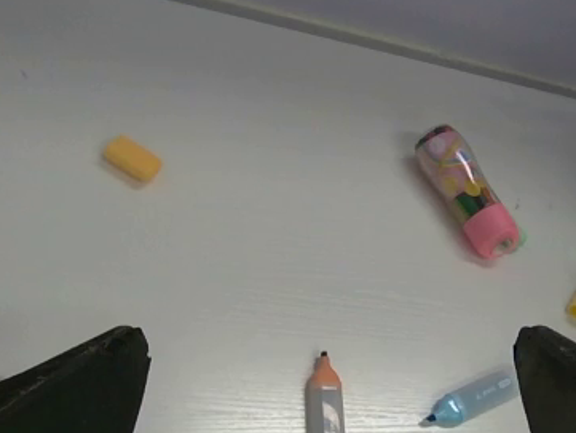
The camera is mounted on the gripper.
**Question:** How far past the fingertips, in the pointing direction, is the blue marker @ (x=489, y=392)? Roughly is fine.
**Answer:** 15 centimeters from the fingertips.

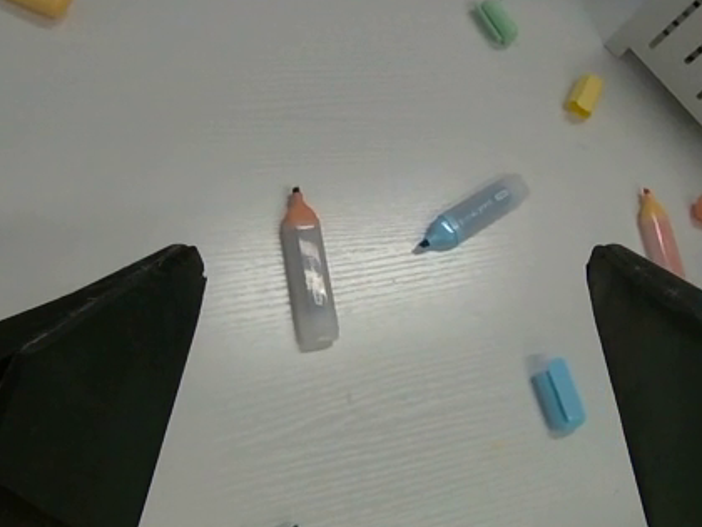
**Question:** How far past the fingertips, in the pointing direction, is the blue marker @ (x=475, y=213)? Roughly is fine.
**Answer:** 19 centimeters from the fingertips.

